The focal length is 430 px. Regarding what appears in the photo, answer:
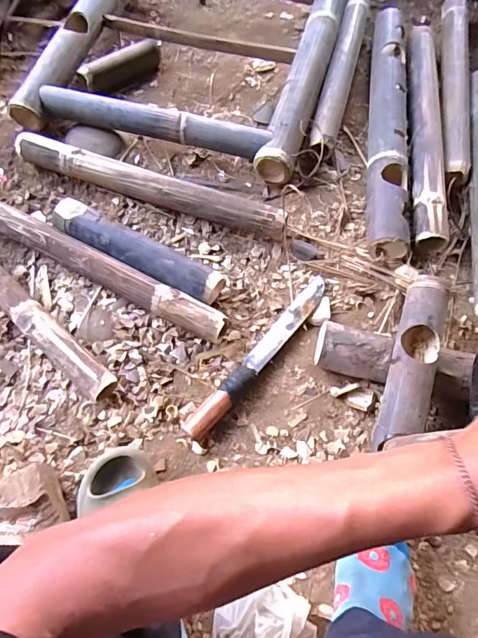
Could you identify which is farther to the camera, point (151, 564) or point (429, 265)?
point (429, 265)

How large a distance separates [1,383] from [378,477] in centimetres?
65.5

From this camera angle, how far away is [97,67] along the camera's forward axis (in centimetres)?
93.4

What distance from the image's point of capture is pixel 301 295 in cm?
75.2

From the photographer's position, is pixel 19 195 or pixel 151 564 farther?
pixel 19 195

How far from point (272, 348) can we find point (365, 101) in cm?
62.5

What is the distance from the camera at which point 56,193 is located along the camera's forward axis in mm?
864

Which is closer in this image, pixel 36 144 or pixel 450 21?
pixel 36 144

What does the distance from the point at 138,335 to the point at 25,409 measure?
205 millimetres

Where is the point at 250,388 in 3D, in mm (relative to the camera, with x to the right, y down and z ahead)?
(18, 110, 687)

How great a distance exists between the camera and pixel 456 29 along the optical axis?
98.4 centimetres

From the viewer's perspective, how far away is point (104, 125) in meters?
0.89

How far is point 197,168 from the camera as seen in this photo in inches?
34.39

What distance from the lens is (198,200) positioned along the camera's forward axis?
0.78m

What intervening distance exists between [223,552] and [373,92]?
0.95 m

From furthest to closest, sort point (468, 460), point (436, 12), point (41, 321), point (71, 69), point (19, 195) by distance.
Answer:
point (436, 12) > point (71, 69) > point (19, 195) > point (41, 321) > point (468, 460)

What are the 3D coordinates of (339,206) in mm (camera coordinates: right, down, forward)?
(192, -214, 825)

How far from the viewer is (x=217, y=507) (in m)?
0.22

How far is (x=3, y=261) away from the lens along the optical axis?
79.6 cm

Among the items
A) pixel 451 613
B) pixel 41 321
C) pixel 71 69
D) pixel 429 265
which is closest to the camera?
pixel 451 613

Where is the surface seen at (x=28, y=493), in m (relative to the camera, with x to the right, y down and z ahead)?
(-0.275, 0.227, 0.565)

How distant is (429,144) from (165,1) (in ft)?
2.57

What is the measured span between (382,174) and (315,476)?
691 millimetres
